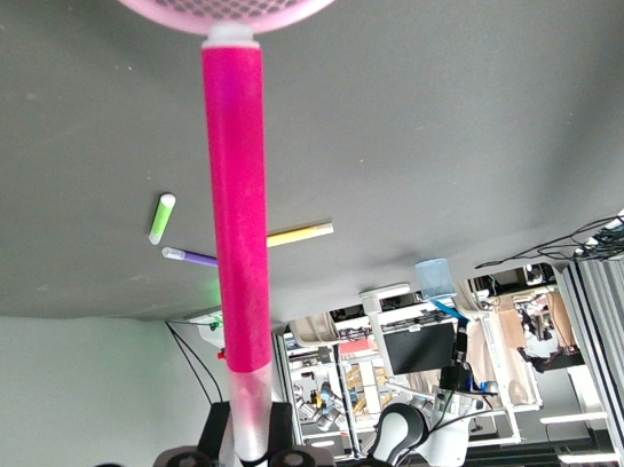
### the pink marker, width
The pink marker is approximately 1.4 cm in width.

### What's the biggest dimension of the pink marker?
From one end to the other, the pink marker is roughly 13.6 cm.

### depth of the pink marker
The range from the camera to the pink marker is 11.6 cm.

